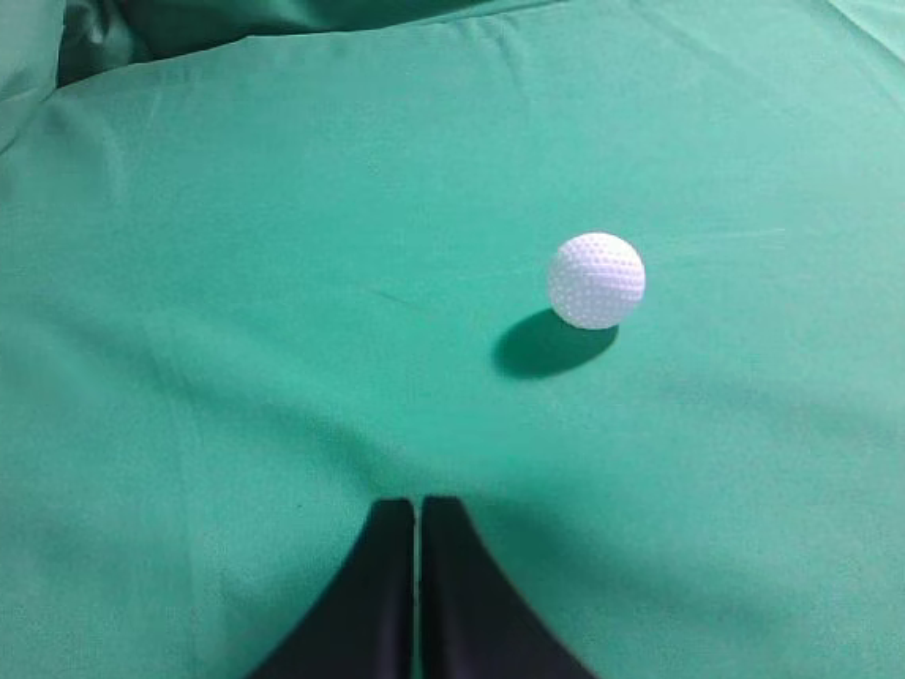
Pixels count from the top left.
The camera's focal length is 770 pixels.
1. For the next grasp on the white dimpled ball at column 596, row 280, shift left or shift right?
Right, as far as I can tell.
2. Forward gap along the tool axis between gripper tips and the white dimpled ball at column 596, row 280? [cm]
That'd be 20.2 centimeters.
